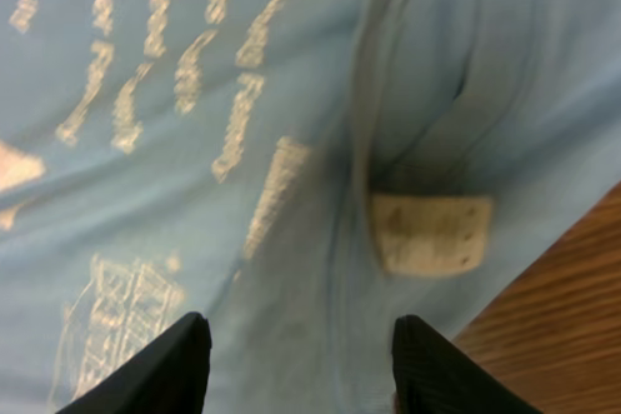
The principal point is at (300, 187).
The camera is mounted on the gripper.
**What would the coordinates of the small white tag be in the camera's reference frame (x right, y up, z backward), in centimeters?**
(4.4, -1.4, -13.7)

